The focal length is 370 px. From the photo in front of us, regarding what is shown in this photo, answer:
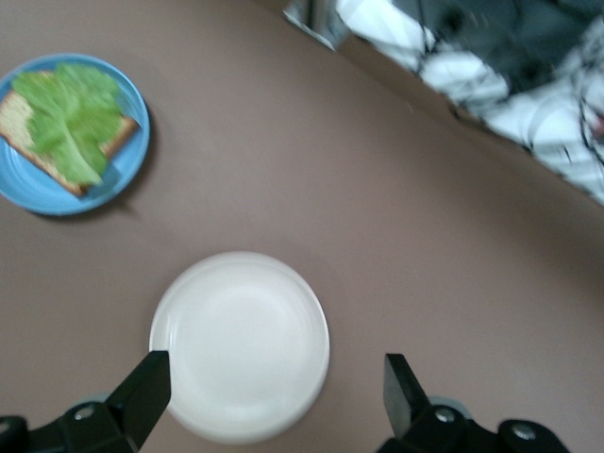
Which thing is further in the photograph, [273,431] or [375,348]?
[375,348]

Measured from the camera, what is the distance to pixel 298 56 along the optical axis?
492 millimetres

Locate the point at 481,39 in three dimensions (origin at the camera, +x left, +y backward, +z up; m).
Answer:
(-0.233, -0.474, 0.248)

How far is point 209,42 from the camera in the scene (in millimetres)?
490

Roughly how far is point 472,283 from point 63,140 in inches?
20.21

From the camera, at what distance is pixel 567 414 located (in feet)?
1.42

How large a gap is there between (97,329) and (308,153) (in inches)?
13.07

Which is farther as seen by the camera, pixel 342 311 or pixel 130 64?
pixel 130 64

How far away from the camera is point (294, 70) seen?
48.9 cm

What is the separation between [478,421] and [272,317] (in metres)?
0.27

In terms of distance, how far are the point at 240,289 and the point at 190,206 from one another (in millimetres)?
121

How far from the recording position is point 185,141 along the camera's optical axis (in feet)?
1.53

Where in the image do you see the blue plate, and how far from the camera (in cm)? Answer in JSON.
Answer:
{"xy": [27, 192], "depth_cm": 42.9}

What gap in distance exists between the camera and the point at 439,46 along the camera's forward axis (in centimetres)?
49.7

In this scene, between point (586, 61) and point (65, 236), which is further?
point (586, 61)

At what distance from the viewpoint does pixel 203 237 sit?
44.8 centimetres

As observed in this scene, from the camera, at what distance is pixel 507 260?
45.9 cm

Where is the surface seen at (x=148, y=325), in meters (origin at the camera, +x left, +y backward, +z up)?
(0.184, -0.429, -0.115)
